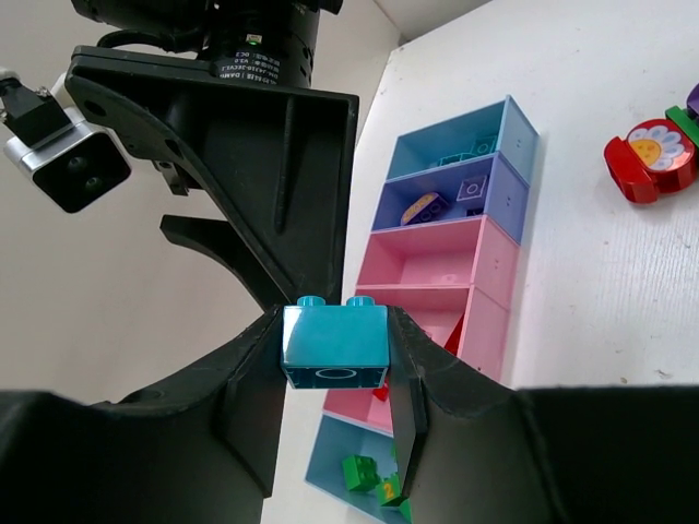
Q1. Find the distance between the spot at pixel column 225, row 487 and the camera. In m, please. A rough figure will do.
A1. It's about 0.08 metres away.

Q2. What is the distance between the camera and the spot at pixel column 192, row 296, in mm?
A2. I'd say 596 millimetres.

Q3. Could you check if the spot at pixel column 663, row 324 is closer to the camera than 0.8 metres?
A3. Yes.

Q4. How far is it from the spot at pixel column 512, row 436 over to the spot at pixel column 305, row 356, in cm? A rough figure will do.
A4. Looks like 9 centimetres.

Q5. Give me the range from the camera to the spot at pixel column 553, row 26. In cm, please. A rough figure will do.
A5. 56 centimetres, roughly.

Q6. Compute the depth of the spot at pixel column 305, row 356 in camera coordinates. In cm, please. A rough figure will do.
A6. The depth is 12 centimetres.

